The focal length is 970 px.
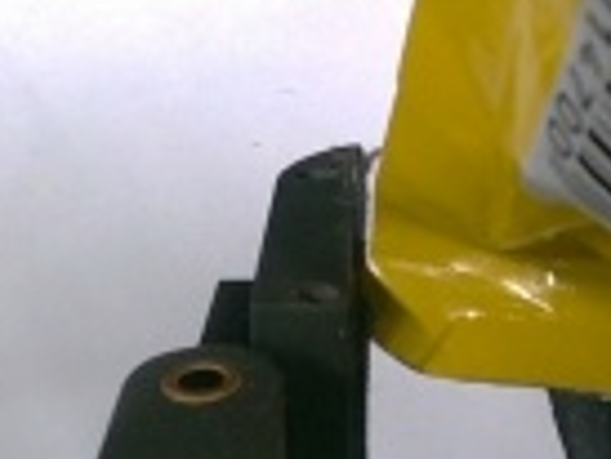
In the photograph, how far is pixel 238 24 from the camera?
1.036ft

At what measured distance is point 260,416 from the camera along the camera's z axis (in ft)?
0.229

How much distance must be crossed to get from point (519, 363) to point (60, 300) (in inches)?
8.22

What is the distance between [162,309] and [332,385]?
18.1cm

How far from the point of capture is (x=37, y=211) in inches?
11.38

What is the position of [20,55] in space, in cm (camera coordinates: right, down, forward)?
(-9.7, -6.0, 33.6)

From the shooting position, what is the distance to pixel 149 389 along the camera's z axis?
74 millimetres

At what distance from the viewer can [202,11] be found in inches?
12.79

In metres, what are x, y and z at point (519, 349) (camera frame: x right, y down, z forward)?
(0.017, 0.009, 0.074)

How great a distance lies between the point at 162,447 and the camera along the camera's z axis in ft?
0.222

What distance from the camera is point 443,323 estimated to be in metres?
0.078

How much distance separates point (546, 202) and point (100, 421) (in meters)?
0.186

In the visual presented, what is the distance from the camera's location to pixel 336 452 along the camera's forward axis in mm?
79

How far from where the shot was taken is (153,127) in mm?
297

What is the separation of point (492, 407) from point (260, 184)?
0.094 m

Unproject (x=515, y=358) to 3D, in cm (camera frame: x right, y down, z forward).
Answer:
(1.6, 1.0, 7.4)
